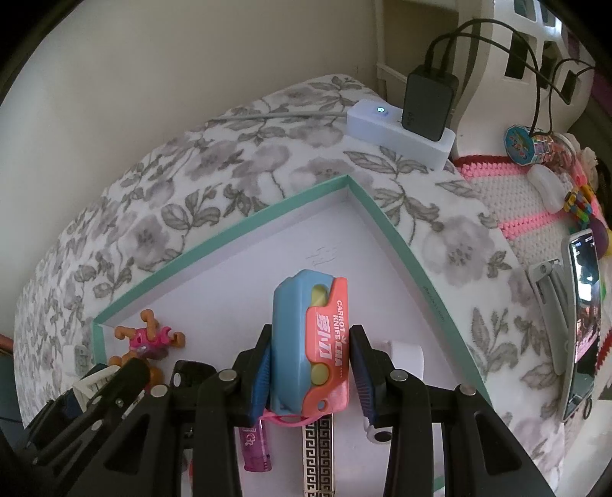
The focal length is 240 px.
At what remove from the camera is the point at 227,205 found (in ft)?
0.721

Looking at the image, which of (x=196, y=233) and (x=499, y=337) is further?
(x=196, y=233)

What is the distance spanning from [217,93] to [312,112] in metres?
0.201

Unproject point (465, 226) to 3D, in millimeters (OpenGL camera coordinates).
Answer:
(140, 38, -176)

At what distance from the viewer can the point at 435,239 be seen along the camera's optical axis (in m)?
0.176

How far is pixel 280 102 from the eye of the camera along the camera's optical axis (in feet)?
0.947

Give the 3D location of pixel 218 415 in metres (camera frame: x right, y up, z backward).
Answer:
(-0.027, -0.044, -0.056)

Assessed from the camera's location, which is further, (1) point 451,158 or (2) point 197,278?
(1) point 451,158

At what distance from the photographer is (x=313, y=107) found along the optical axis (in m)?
0.270

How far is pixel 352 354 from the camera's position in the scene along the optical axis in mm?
105

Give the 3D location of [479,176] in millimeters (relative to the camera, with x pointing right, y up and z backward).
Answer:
(195, 108, -204)

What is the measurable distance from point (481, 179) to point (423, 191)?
0.310 ft

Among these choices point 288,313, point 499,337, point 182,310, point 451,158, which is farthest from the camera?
point 451,158

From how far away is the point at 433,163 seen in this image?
0.198 m

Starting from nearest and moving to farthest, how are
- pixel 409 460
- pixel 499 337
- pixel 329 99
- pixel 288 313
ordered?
pixel 409 460 → pixel 288 313 → pixel 499 337 → pixel 329 99

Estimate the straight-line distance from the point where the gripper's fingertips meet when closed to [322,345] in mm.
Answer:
26

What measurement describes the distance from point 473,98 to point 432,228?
0.499 ft

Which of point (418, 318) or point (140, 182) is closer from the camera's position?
point (418, 318)

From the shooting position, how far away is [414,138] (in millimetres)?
189

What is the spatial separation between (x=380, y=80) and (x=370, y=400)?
0.527 metres

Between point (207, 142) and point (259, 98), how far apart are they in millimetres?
120

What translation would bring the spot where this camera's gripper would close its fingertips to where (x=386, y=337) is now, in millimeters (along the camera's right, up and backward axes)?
(52, -11, -24)

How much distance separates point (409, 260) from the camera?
0.486 feet

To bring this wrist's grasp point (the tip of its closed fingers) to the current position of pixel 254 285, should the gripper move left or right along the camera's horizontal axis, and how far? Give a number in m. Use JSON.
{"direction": "left", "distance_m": 0.045}

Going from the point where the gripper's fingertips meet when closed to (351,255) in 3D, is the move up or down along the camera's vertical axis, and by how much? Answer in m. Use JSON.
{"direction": "up", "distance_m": 0.048}

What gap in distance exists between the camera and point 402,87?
0.985 feet
